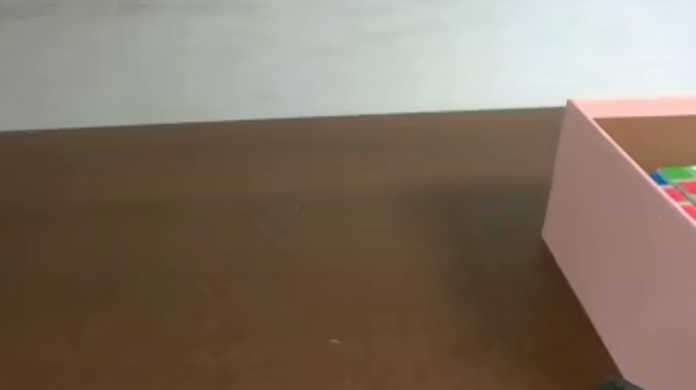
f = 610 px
point (518,85) → point (486,42) length (m) = 0.06
farther of point (387,72) and point (254,345) = point (387,72)
point (254,345) to point (353,197) dist (m) = 0.17
